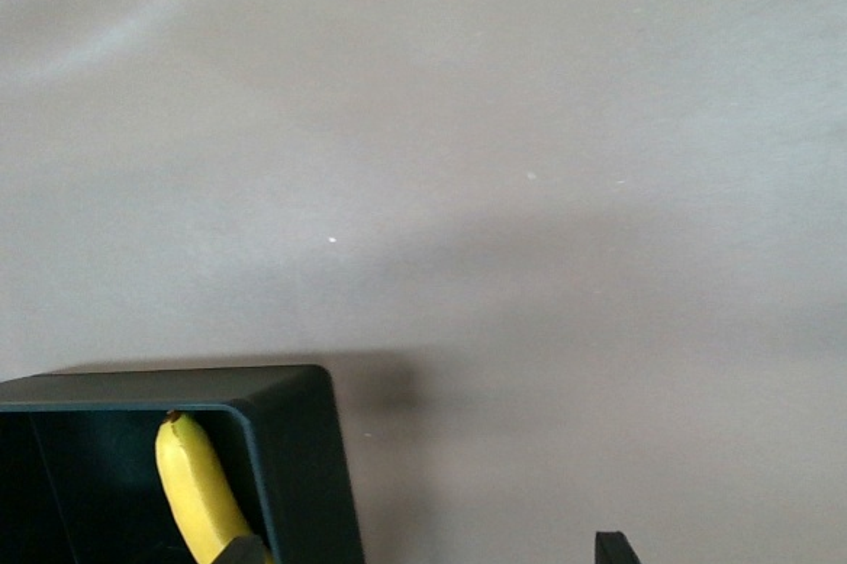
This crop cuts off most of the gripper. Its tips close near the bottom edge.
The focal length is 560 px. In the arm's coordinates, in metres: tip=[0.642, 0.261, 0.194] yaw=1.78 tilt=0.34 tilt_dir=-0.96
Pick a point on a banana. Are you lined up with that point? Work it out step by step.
Banana: at (205, 508)
Going straight down, the gripper lands at: (543, 363)
Gap right in the picture ≈ -0.236 m
Gap up in the picture ≈ -0.116 m
Picture right, in the arm's axes = (cos(yaw), sin(yaw)) = (cos(1.78), sin(1.78)) = (-0.208, 0.978)
Picture up, in the arm's axes = (-sin(yaw), cos(yaw)) = (-0.978, -0.208)
Move = gap right × picture right + gap up × picture up = -0.236 × (-0.208, 0.978) + (-0.116) × (-0.978, -0.208) = (0.163, -0.207) m
New position = tip + move = (0.642, 0.261) + (0.163, -0.207) = (0.805, 0.054) m
Length of the move = √(0.163² + (-0.207)²) = 0.263 m
Lined up (within 0.02 m)? 0.263 ≥ 0.02, so no
